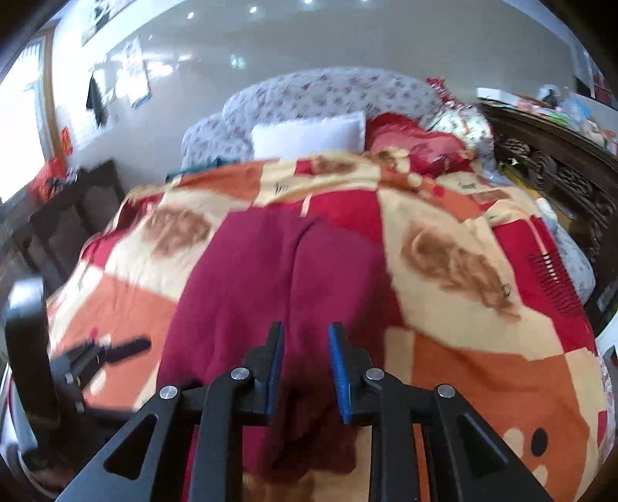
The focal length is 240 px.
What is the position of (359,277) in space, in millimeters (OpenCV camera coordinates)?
(42, 8, 176)

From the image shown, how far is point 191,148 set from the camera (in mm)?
853

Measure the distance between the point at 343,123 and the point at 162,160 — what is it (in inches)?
47.93

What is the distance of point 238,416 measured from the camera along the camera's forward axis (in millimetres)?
62

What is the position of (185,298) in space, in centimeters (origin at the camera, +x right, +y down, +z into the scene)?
(-10.9, 2.9, 19.9)

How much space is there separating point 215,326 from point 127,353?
0.10 m

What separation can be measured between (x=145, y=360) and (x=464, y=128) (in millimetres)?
1106

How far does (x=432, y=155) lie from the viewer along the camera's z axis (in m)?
0.59

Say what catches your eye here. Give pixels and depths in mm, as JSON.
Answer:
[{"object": "garment", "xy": [278, 278], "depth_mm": 188}]

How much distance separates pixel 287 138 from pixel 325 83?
0.28 meters

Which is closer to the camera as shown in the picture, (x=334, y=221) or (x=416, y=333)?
(x=416, y=333)

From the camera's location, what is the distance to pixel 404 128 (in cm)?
67.6

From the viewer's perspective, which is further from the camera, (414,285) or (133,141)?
(133,141)

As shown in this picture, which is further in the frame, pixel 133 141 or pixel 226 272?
pixel 133 141

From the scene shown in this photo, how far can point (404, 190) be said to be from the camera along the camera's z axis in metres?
0.41

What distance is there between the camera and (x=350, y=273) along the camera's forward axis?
0.584 feet

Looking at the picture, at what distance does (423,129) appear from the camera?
0.67m

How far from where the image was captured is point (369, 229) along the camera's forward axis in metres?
0.33
